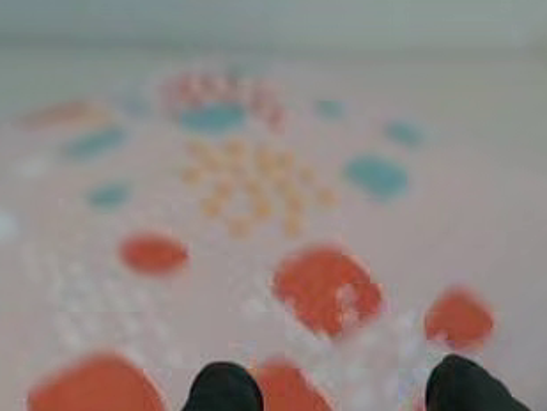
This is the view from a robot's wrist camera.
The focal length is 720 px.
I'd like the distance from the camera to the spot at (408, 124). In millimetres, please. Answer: 332 millimetres
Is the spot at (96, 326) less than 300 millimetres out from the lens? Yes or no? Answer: yes
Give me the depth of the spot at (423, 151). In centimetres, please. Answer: 31 centimetres
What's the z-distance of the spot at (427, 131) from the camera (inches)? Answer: 13 inches
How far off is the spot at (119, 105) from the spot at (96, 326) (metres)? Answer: 0.15 metres
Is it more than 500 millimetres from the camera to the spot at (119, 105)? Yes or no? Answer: no
